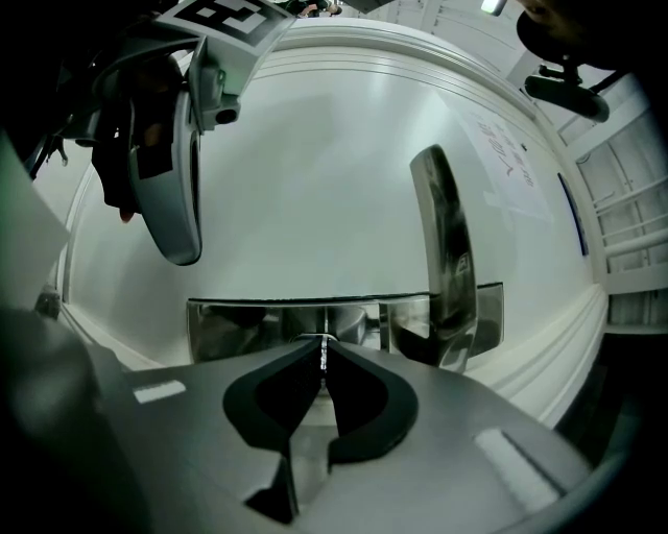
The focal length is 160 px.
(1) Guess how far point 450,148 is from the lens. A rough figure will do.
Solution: 16 cm.
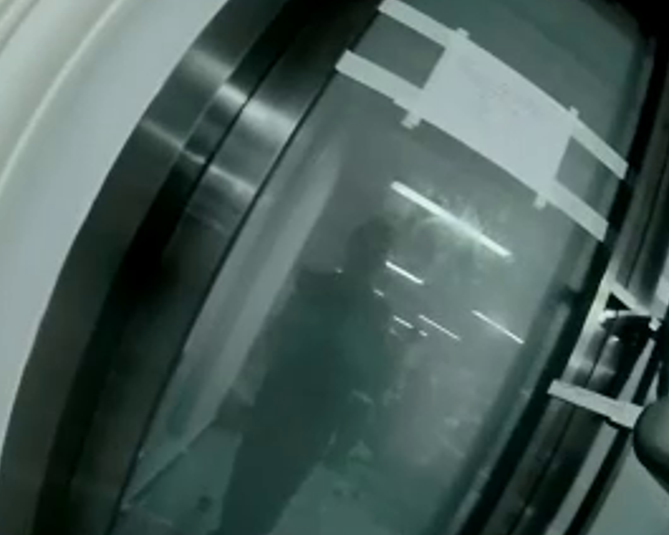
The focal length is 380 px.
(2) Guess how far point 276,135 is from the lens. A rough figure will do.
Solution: 68 cm.
